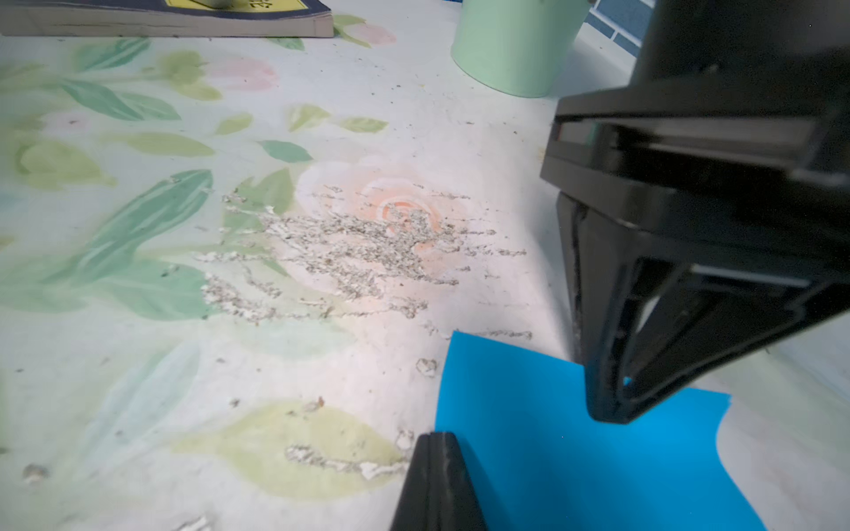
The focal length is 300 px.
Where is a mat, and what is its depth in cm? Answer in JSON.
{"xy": [137, 367], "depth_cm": 9.4}
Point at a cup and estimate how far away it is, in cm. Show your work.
Position in the image: (506, 55)
Opposite edges: (451, 48), (568, 48)
Span in the image = 568 − 451 = 117 px
True span ≈ 10.0 cm
Depth = focal length × true span ÷ span in the image = 300 × 10.0 ÷ 117 = 25.6 cm
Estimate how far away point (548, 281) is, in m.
0.153
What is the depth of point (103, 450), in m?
0.082
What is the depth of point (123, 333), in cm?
9.8
